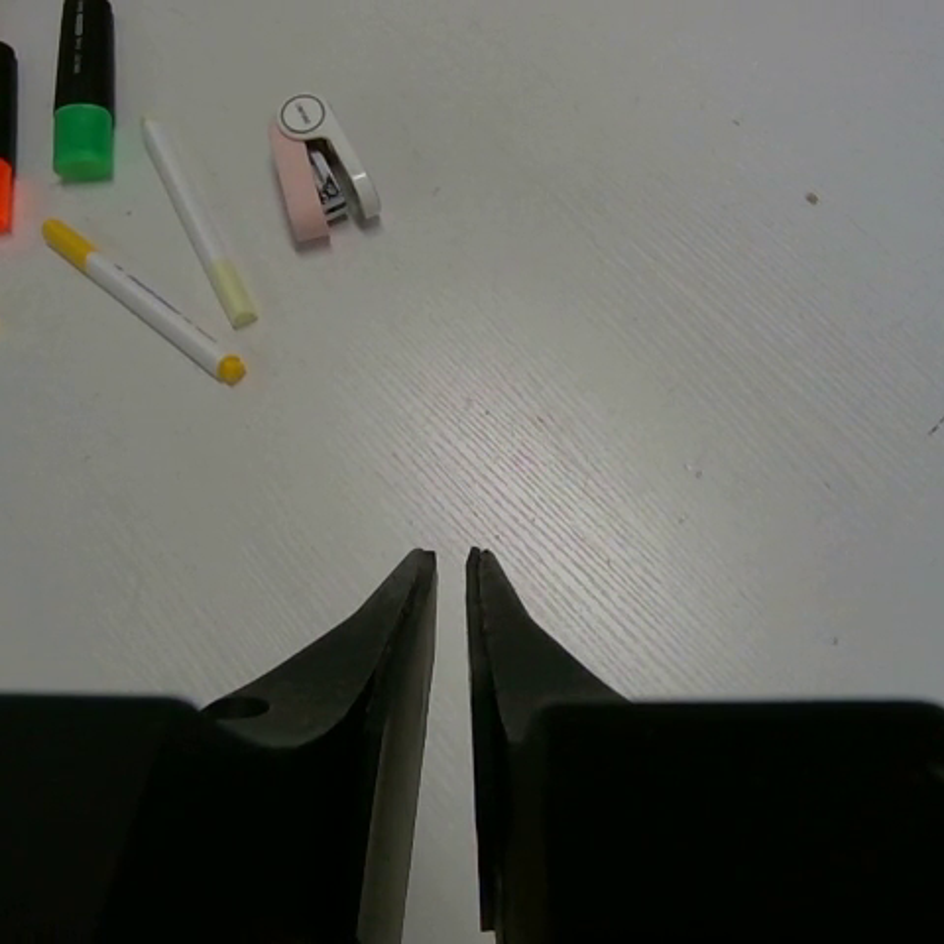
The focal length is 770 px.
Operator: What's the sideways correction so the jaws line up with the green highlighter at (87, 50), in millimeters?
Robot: 195 mm left
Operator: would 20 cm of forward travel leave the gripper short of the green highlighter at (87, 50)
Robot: yes
